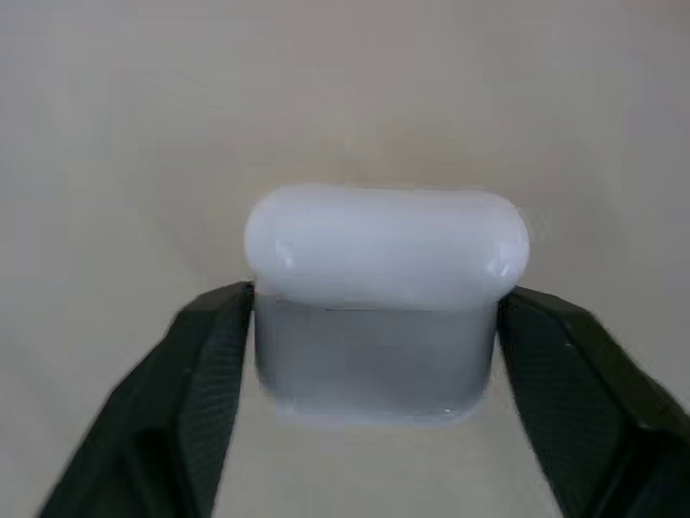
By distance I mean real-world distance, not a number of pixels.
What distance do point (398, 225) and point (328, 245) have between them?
0.046 feet

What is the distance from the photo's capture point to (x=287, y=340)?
0.295 ft

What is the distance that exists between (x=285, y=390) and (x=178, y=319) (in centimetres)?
3.0

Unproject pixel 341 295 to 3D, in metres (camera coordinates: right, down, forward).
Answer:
(-0.001, 0.007, 0.083)

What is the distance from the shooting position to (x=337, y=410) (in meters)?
0.093

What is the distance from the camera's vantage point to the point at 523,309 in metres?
0.082

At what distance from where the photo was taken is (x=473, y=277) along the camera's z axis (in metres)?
0.080

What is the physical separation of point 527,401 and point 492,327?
16 mm

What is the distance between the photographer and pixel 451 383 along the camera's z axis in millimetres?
89

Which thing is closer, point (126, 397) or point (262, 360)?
point (126, 397)

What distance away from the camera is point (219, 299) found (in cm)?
8.5

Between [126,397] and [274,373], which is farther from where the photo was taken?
[274,373]

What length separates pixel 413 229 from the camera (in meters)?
0.081

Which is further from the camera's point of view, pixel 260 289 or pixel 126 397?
pixel 260 289

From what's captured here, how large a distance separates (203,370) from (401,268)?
0.128 feet

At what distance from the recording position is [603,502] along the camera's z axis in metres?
0.064

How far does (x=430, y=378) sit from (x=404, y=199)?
38 mm

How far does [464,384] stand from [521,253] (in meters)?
0.030

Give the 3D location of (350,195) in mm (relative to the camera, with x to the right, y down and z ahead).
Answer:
(1, -13, 88)

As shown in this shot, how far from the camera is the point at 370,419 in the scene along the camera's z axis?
9.3 centimetres

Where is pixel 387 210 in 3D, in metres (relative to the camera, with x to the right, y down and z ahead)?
(0.009, -0.010, 0.084)
